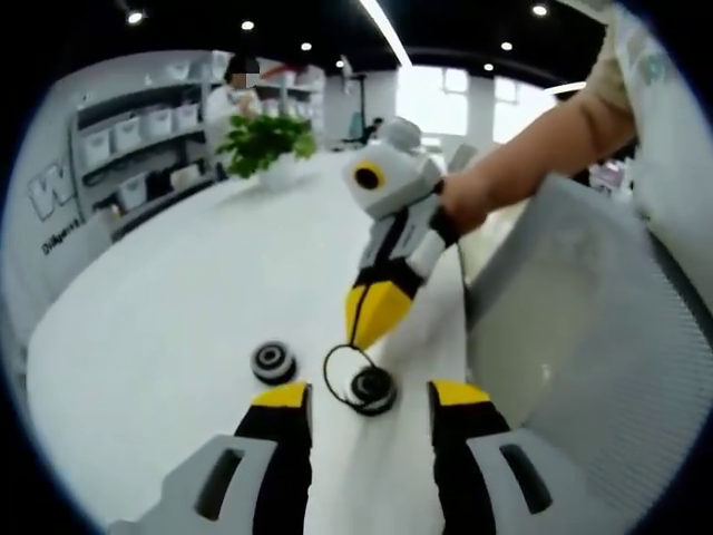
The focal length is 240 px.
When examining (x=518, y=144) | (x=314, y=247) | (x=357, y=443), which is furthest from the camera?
(x=314, y=247)

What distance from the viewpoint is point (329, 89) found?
3902mm

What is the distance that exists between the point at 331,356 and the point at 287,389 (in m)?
0.130

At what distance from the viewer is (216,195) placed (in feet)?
2.723

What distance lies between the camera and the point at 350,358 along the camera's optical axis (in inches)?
8.70

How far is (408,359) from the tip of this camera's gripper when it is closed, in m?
0.111

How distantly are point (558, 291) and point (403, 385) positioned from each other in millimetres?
176

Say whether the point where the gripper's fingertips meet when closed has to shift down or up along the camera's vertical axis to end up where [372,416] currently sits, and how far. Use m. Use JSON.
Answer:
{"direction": "down", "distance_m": 0.058}

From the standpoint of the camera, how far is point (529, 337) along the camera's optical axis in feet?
0.640

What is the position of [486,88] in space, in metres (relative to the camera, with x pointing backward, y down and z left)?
(-3.335, -3.898, -2.548)

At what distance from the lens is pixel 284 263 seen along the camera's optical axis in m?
0.363

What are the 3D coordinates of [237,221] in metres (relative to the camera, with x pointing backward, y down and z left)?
(-0.537, -0.137, 0.326)

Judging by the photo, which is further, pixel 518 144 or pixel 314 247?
pixel 314 247

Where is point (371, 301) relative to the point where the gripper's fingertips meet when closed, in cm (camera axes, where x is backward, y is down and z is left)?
(-4.5, -4.0, -0.1)

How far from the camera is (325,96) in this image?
398.9cm

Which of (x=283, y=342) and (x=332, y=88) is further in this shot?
(x=332, y=88)

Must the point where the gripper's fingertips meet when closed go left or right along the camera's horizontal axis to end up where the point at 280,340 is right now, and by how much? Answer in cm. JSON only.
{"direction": "left", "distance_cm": 9.5}

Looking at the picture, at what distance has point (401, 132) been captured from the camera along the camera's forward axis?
0.168 metres

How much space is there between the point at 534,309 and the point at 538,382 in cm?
7.9

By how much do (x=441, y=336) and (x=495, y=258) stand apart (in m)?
0.122

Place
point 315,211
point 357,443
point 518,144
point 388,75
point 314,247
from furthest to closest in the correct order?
point 388,75, point 315,211, point 314,247, point 518,144, point 357,443

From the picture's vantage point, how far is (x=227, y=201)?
718mm

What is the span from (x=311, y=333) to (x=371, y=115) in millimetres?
5352

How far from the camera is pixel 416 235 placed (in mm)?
167

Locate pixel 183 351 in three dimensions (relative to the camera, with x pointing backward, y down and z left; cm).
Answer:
(-21.4, 9.3, 21.9)

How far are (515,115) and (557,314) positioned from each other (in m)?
5.615
